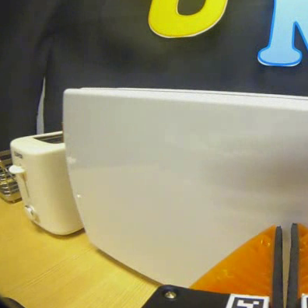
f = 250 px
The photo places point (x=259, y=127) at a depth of 133mm.
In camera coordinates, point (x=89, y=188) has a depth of 274mm.
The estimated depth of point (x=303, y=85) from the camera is 503mm.
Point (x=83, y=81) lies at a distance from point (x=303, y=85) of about 727mm.
